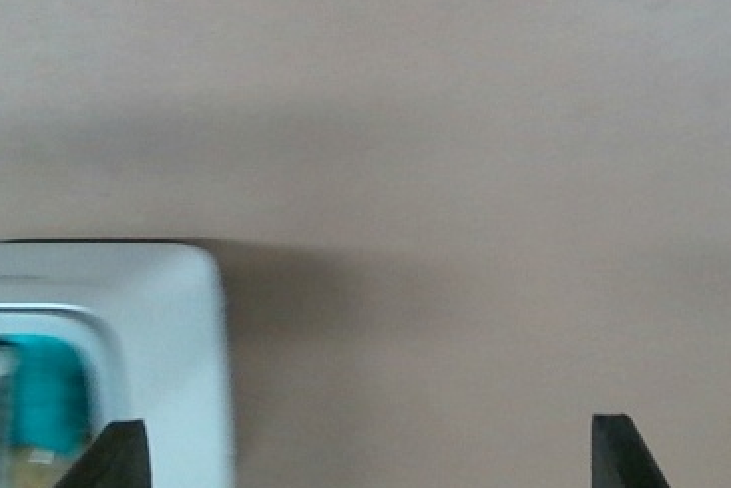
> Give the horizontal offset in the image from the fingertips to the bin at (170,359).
89 mm to the left
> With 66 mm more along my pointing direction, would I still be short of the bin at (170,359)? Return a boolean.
True
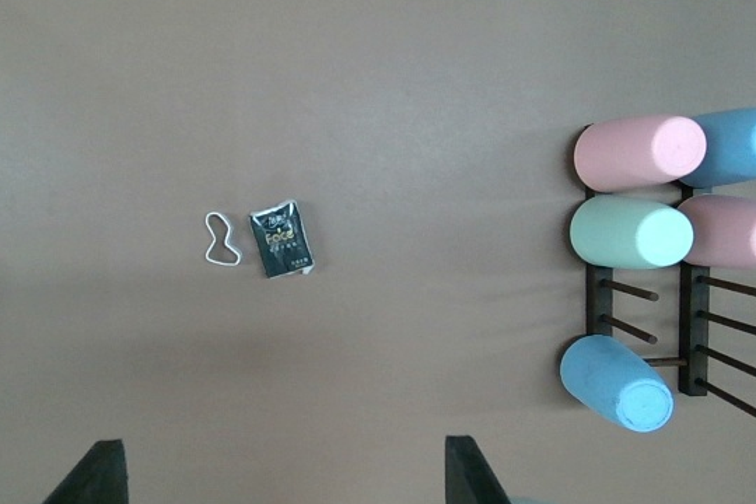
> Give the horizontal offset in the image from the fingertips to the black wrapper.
30 mm to the left
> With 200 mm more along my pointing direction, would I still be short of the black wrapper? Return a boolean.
True
